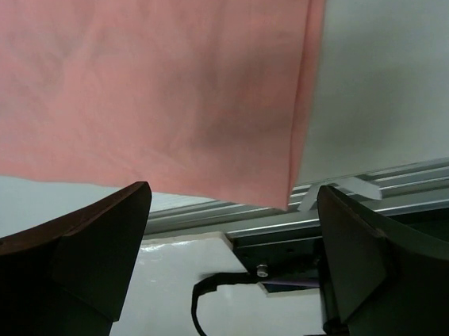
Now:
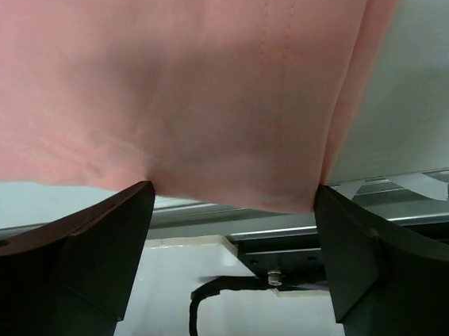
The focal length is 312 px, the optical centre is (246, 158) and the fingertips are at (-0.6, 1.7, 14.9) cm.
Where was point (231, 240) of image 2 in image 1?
[228, 237]
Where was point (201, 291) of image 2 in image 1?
[201, 285]
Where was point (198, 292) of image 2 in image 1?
[198, 286]
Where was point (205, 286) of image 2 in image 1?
[205, 281]
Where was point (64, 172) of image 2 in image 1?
[116, 176]
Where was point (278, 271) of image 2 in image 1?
[265, 264]
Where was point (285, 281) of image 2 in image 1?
[271, 273]
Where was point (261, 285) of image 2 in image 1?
[251, 279]
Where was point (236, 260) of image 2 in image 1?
[231, 255]
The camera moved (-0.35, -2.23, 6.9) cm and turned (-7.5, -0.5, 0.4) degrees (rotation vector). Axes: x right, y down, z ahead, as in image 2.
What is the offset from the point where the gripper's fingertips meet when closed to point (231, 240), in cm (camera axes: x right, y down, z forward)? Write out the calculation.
Match in image 1: (228, 237)
Lens distortion: small
Corrected for the turn = (228, 237) rotated by (7.5, 0.5, -0.4) degrees = (232, 195)
Shift in y = 195 - 240 = -45 px
Pixels from centre = 195 - 158 = 37 px
Depth = (focal length · move down - pixels from centre · move ahead) / shift = (312 · (-2.23) - 37 · 6.9) / (-45) = (-695.76 - 255.3) / (-45) = -951.06 / (-45) = 21.1 cm
Right of the camera = (x - centre x) · depth / focal length = (231 - 246) · 21.1 / 312 = -1.0 cm
Down from the camera = (y - centre y) · depth / focal length = (240 - 158) · 21.1 / 312 = 5.5 cm
From the fingertips = (right, down, depth) - fingertips = (-1.0, 5.5, 21.1) - (-0.6, 1.7, 14.9) = (-0.4, 3.8, 6.2) cm
Would the fingertips close on that exact spot? no
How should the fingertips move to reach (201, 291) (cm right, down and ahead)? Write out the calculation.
Match in image 1: (201, 285)
Lens distortion: small
Corrected for the turn = (201, 285) rotated by (7.5, 0.5, -0.4) degrees = (206, 240)
Shift in y = 240 - 291 = -51 px
Pixels from centre = 240 - 158 = 82 px
Depth = (focal length · move down - pixels from centre · move ahead) / shift = (312 · (-2.23) - 82 · 6.9) / (-51) = (-695.76 - 565.8) / (-51) = -1261.56 / (-51) = 24.7 cm
Right of the camera = (x - centre x) · depth / focal length = (201 - 246) · 24.7 / 312 = -3.6 cm
Down from the camera = (y - centre y) · depth / focal length = (291 - 158) · 24.7 / 312 = 10.5 cm
From the fingertips = (right, down, depth) - fingertips = (-3.6, 10.5, 24.7) - (-0.6, 1.7, 14.9) = (-3.0, 8.8, 9.8) cm
Would the fingertips close on that exact spot? no
